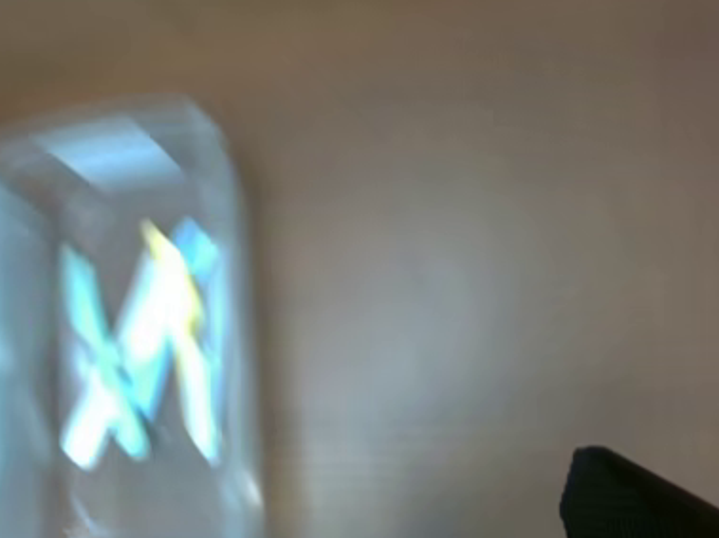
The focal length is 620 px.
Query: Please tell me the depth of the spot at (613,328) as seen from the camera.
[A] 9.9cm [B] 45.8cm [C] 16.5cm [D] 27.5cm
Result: B
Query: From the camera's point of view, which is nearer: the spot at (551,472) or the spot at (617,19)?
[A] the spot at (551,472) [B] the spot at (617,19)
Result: A
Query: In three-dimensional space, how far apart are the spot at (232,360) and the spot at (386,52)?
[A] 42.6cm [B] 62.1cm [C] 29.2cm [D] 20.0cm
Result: C
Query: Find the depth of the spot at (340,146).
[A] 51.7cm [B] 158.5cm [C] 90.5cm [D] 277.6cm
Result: A
